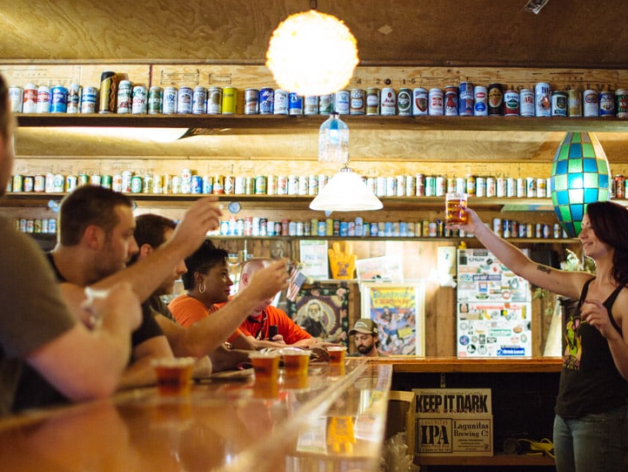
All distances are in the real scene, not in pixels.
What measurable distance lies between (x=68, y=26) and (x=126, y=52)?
456 millimetres

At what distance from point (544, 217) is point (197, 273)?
525 cm

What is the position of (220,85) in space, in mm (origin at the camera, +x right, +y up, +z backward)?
(-666, 1067, -4944)

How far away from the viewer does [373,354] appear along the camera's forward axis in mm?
5815

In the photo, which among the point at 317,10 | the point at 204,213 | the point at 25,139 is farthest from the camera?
the point at 25,139

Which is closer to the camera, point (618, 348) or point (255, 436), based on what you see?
point (255, 436)

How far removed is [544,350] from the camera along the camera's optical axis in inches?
302

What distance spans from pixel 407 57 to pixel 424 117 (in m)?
0.53

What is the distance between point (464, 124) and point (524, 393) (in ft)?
5.99

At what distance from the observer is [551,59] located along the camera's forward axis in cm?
495

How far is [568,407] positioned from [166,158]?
18.1ft

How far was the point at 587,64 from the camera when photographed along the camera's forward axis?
4966 mm

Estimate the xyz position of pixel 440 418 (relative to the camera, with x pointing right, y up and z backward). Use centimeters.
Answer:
(77, -111, -424)

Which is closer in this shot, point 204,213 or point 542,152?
point 204,213

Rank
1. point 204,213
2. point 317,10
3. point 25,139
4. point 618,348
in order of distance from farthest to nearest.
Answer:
point 25,139 → point 317,10 → point 618,348 → point 204,213

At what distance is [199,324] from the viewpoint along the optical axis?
240cm

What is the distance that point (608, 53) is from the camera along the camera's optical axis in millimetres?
4847

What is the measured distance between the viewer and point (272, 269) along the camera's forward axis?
2393 millimetres

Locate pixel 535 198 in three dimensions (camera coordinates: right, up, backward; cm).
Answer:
(219, 37, -691)

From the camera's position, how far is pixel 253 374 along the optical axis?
2.59 metres

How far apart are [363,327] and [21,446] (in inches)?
190

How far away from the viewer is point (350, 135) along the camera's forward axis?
639 cm

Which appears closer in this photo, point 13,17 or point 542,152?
point 13,17
